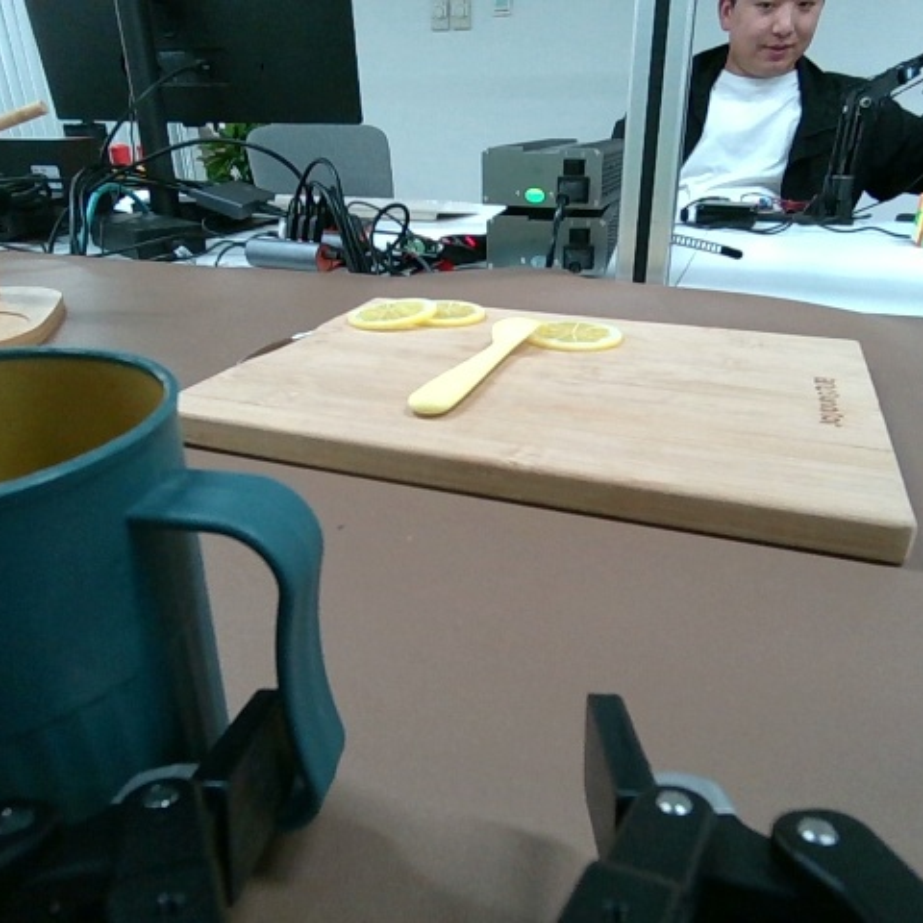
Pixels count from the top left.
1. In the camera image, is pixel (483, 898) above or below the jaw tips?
Pixel (483, 898) appears below the jaw tips in the camera image.
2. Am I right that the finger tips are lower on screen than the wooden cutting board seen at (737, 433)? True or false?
True.
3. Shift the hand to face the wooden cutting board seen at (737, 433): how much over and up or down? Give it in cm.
Move 12.1cm to the right and 6.4cm up to align with the wooden cutting board.
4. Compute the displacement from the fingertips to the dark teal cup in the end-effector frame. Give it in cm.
Should be 5.5cm to the left, 3.9cm up and 5.3cm back.
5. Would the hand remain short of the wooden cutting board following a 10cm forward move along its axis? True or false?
true
